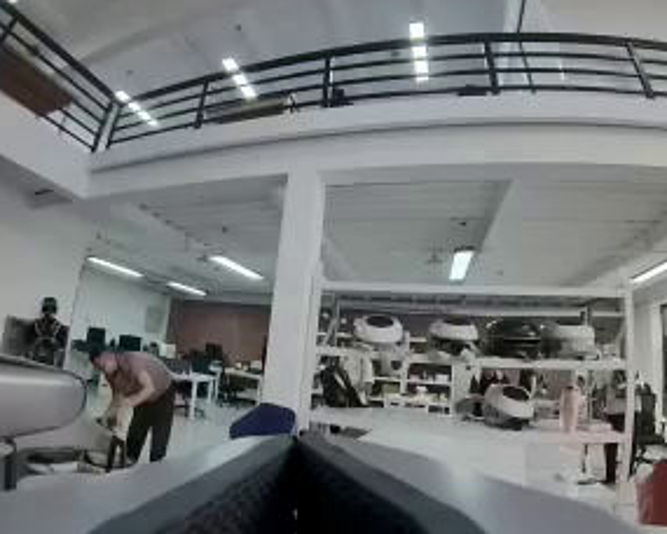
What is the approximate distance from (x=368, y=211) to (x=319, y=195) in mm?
1143

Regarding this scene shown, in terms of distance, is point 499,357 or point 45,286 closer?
point 499,357

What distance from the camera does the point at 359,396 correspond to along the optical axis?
245.9cm

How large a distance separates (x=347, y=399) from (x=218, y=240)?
2853 mm

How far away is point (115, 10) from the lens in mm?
3590

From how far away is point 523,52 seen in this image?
7.391 feet

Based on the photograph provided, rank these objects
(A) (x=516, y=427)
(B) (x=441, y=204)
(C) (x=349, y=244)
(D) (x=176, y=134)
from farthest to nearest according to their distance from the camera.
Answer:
(C) (x=349, y=244) → (B) (x=441, y=204) → (D) (x=176, y=134) → (A) (x=516, y=427)

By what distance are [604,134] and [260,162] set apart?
223.6 cm

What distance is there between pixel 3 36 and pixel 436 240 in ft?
14.959

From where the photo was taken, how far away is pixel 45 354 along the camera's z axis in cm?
345.2

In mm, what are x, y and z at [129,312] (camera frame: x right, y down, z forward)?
(-3346, 775, 5268)

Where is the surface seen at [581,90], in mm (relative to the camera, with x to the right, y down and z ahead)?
(1815, -1253, 2146)

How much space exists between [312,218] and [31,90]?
9.227ft

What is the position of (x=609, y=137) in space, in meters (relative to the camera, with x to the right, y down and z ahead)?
(1.699, -0.774, 1.818)

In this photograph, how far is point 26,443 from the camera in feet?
3.478

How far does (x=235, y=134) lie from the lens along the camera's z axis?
2.377 m

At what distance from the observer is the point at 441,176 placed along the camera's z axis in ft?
7.263

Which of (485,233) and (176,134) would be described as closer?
(176,134)

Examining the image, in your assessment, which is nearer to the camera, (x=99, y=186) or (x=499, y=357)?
(x=499, y=357)

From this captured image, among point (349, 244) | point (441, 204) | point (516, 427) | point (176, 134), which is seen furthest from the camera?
point (349, 244)

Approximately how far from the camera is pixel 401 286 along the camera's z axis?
2095 millimetres

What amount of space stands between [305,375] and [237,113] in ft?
7.185

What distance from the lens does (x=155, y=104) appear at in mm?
3087
